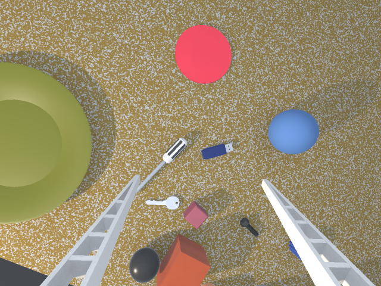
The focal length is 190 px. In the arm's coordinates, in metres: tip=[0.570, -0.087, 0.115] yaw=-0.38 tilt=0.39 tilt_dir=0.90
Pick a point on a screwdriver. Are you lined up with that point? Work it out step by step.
Screwdriver: pixel (167, 158)
Spot straight below the gripper: (179, 154)
Error right in the picture ≈ -0.019 m
Error up in the picture ≈ -0.004 m
Picture right, in the arm's axes = (cos(yaw), sin(yaw)) = (cos(-0.38), sin(-0.38)) = (0.929, -0.371)
Picture up, in the arm's axes = (-sin(yaw), cos(yaw)) = (0.371, 0.929)
Move = error right × picture right + error up × picture up = -0.019 × (0.929, -0.371) + (-0.004) × (0.371, 0.929) = (-0.019, 0.003) m
New position = tip + move = (0.570, -0.087) + (-0.019, 0.003) = (0.551, -0.084) m
Length of the move = √((-0.019)² + 0.003²) = 0.019 m
Lined up (within 0.02 m)? 0.019 < 0.02, so yes
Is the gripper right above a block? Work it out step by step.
Block: pixel (195, 214)
Spot straight below the gripper: (179, 154)
Error right in the picture ≈ 0.024 m
Error up in the picture ≈ -0.084 m
Picture right, in the arm's axes = (cos(yaw), sin(yaw)) = (cos(-0.38), sin(-0.38)) = (0.929, -0.371)
Picture up, in the arm's axes = (-sin(yaw), cos(yaw)) = (0.371, 0.929)
Move = error right × picture right + error up × picture up = 0.024 × (0.929, -0.371) + (-0.084) × (0.371, 0.929) = (-0.009, -0.087) m
New position = tip + move = (0.570, -0.087) + (-0.009, -0.087) = (0.561, -0.174) m
Length of the move = √((-0.009)² + (-0.087)²) = 0.087 m
Lined up (within 0.02 m)? 0.087 ≥ 0.02, so no
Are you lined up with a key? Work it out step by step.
Key: pixel (167, 202)
Spot straight below the gripper: (179, 154)
Error right in the picture ≈ -0.016 m
Error up in the picture ≈ -0.073 m
Picture right, in the arm's axes = (cos(yaw), sin(yaw)) = (cos(-0.38), sin(-0.38)) = (0.929, -0.371)
Picture up, in the arm's axes = (-sin(yaw), cos(yaw)) = (0.371, 0.929)
Move = error right × picture right + error up × picture up = -0.016 × (0.929, -0.371) + (-0.073) × (0.371, 0.929) = (-0.042, -0.062) m
New position = tip + move = (0.570, -0.087) + (-0.042, -0.062) = (0.528, -0.149) m
Length of the move = √((-0.042)² + (-0.062)²) = 0.075 m
Lined up (within 0.02 m)? 0.075 ≥ 0.02, so no
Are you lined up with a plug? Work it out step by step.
Plug: pixel (216, 150)
Spot straight below the gripper: (179, 154)
Error right in the picture ≈ 0.056 m
Error up in the picture ≈ 0.008 m
Picture right, in the arm's axes = (cos(yaw), sin(yaw)) = (cos(-0.38), sin(-0.38)) = (0.929, -0.371)
Picture up, in the arm's axes = (-sin(yaw), cos(yaw)) = (0.371, 0.929)
Move = error right × picture right + error up × picture up = 0.056 × (0.929, -0.371) + 0.008 × (0.371, 0.929) = (0.055, -0.013) m
New position = tip + move = (0.570, -0.087) + (0.055, -0.013) = (0.625, -0.100) m
Length of the move = √(0.055² + (-0.013)²) = 0.057 m
Lined up (within 0.02 m)? 0.057 ≥ 0.02, so no
